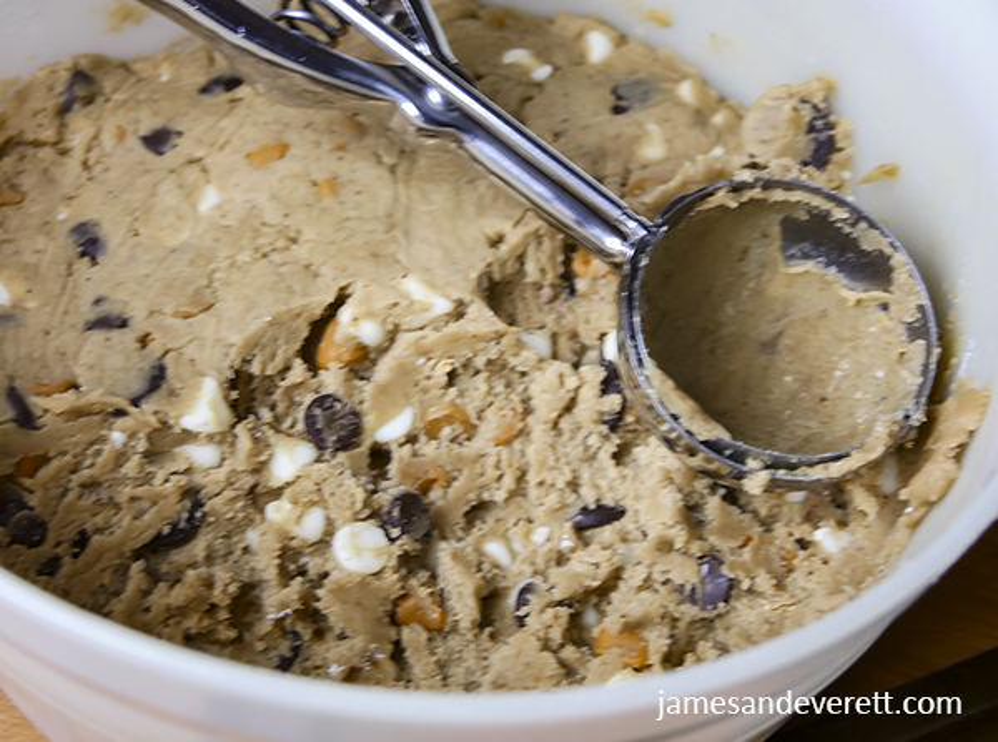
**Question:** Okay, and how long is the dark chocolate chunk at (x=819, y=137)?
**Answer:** I'd say 1.1cm.

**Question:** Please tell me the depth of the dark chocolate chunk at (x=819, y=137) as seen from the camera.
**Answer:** It's roughly 21.3cm from the lens.

